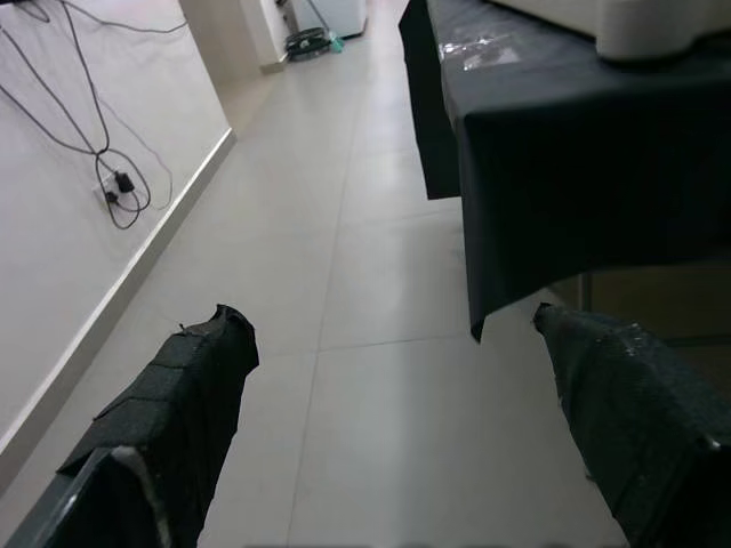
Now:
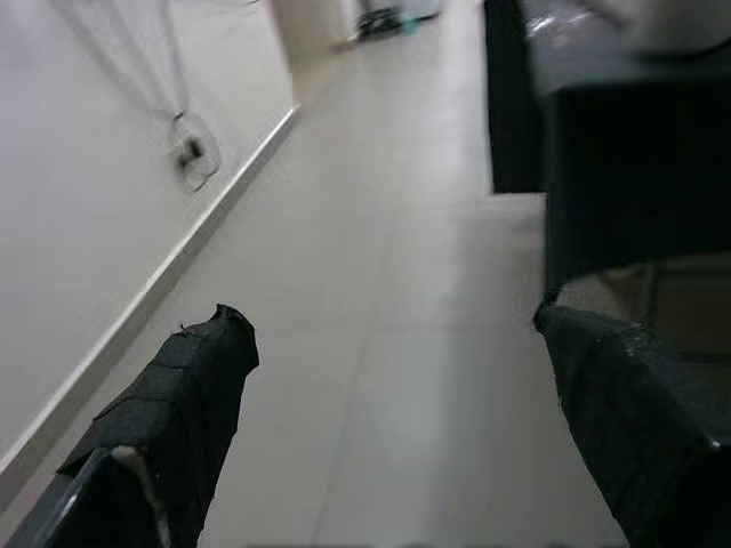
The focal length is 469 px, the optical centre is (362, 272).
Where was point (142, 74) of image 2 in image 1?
[56, 111]
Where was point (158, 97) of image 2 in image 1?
[77, 133]
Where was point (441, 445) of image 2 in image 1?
[402, 461]
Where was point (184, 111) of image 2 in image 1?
[107, 145]
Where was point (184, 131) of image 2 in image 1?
[109, 167]
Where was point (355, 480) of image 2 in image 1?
[319, 508]
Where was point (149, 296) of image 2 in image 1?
[85, 342]
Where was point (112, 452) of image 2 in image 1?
on the gripper
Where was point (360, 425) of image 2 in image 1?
[319, 450]
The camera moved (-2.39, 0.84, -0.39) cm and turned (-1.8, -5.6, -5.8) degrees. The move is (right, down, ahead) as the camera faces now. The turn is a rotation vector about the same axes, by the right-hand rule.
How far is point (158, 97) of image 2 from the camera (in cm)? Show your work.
Same point in image 1: (77, 133)
Lens distortion: small
With the camera's turn undone = (77, 133) rotated by (1.8, 5.6, 5.8) degrees = (149, 100)
Parallax in x = 149 − 158 = -9 px, too small to triangulate
Depth ≈ 136.6 cm
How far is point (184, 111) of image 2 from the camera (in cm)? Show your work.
Same point in image 1: (107, 145)
Lens distortion: small
With the camera's turn undone = (107, 145) rotated by (1.8, 5.6, 5.8) degrees = (175, 113)
Parallax in x = 175 − 184 = -9 px, too small to triangulate
Depth ≈ 147.7 cm
